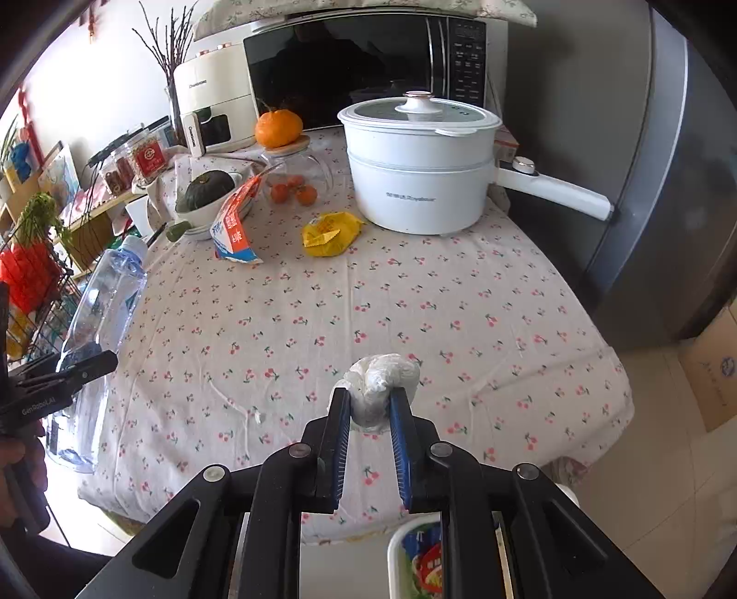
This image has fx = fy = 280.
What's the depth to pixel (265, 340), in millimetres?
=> 318 mm
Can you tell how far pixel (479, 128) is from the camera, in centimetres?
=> 25.8 cm
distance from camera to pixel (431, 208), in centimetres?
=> 35.1 cm
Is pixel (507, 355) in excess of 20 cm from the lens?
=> Yes
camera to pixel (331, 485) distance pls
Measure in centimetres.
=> 6.7 cm
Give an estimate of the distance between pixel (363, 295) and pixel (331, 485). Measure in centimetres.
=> 29.0 cm
